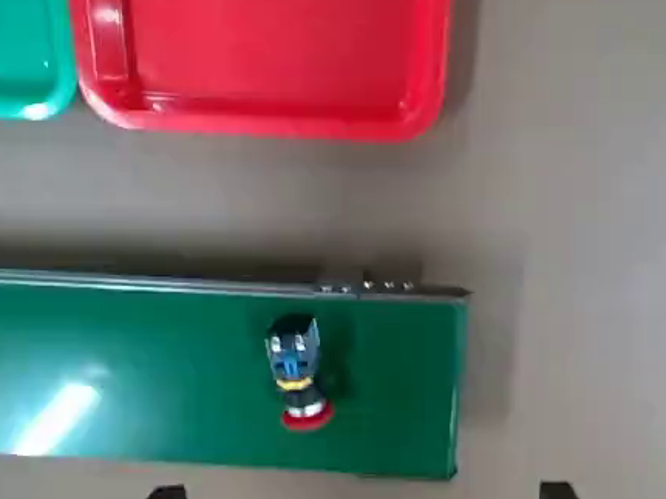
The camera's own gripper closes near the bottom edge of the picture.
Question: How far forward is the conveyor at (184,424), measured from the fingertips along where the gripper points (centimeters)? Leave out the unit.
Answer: 31.3

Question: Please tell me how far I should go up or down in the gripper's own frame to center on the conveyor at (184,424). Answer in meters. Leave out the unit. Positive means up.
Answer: -0.100

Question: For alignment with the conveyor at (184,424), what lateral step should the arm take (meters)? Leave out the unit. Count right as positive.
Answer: -0.167

